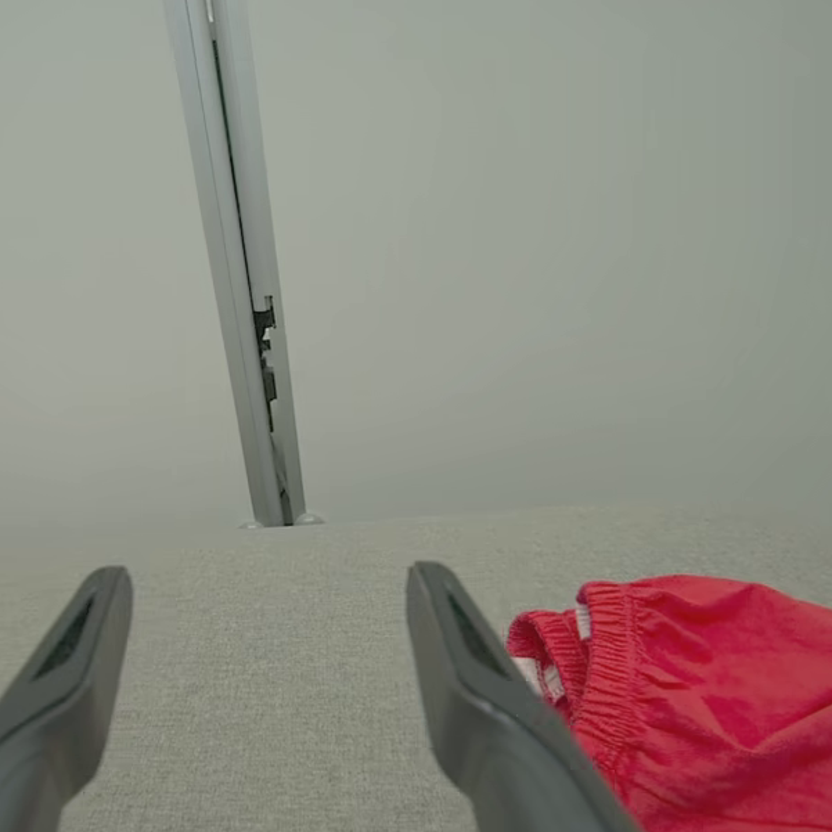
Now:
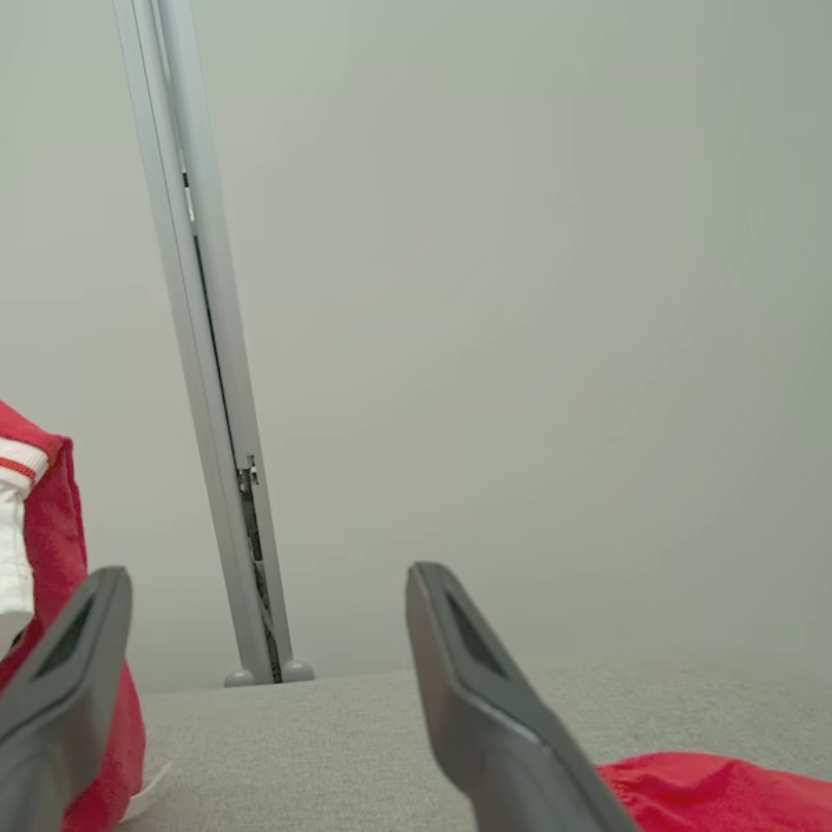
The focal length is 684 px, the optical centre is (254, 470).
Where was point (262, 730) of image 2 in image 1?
[272, 556]
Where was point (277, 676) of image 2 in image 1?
[288, 524]
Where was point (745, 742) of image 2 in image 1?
[762, 580]
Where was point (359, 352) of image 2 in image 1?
[388, 185]
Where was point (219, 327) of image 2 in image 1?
[238, 153]
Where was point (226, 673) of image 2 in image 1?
[236, 522]
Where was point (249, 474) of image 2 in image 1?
[267, 317]
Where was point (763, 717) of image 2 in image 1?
[780, 558]
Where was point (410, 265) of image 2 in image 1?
[450, 85]
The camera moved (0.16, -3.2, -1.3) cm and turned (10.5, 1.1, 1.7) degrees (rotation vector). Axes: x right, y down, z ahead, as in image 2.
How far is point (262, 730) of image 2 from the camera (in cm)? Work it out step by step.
Match in image 1: (272, 556)
Lens distortion: small
Without the rotation = (272, 556) rotated by (-10.5, -1.1, -1.7) degrees = (264, 687)
Shift in y = 687 - 730 = -43 px
Pixels from centre = 687 - 470 = 217 px
Depth = (focal length * move down - pixels from centre * move ahead) / shift = (684 * (-3.2) - 217 * (-1.3)) / (-43) = (-2188.8 - (-282.1)) / (-43) = -1906.7 / (-43) = 44.3 cm
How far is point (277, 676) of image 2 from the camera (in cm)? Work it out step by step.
Match in image 1: (288, 524)
Lens distortion: small
Without the rotation = (288, 524) rotated by (-10.5, -1.1, -1.7) degrees = (279, 652)
Shift in y = 652 - 676 = -24 px
Pixels from centre = 652 - 470 = 182 px
Depth = (focal length * move down - pixels from centre * move ahead) / shift = (684 * (-3.2) - 182 * (-1.3)) / (-24) = (-2188.8 - (-236.6)) / (-24) = -1952.2 / (-24) = 81.3 cm
